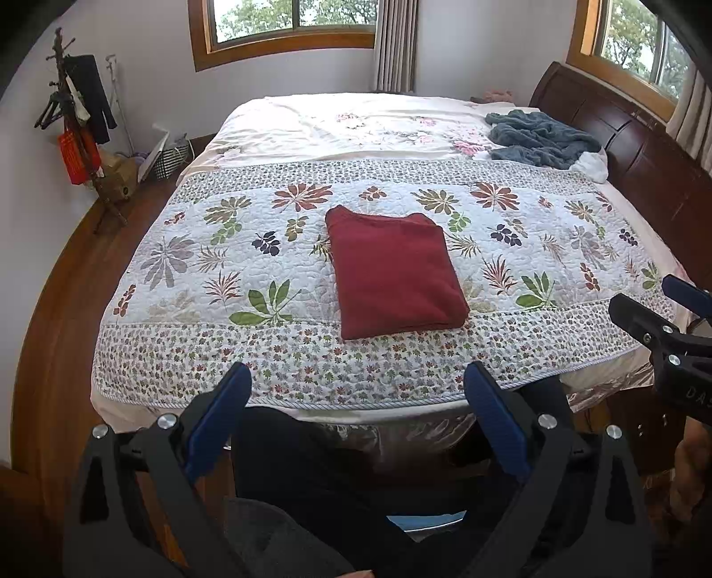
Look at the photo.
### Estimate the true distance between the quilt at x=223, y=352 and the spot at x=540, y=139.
1443 millimetres.

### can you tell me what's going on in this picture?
a robot's arms are in front of a big bed with a leaf-patterned quilt, a folded dark red cloth lying on top, and a coat rack in the corner of the room.

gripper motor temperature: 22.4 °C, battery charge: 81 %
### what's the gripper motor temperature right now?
22.4 °C

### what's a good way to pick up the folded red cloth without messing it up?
slide under both sides and lift it flat

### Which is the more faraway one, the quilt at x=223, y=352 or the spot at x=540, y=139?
The spot at x=540, y=139.

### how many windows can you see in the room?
two windows

